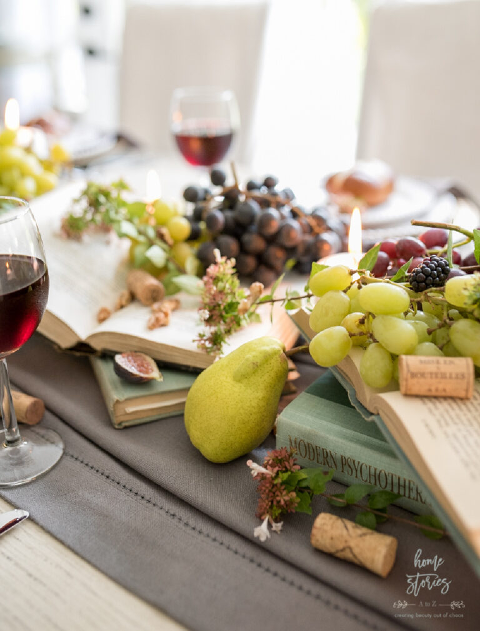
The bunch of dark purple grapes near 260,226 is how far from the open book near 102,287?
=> Approx. 14.8 centimetres.
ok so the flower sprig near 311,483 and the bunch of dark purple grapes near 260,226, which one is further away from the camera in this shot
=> The bunch of dark purple grapes.
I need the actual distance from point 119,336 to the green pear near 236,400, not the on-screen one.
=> Approx. 13.4 centimetres.
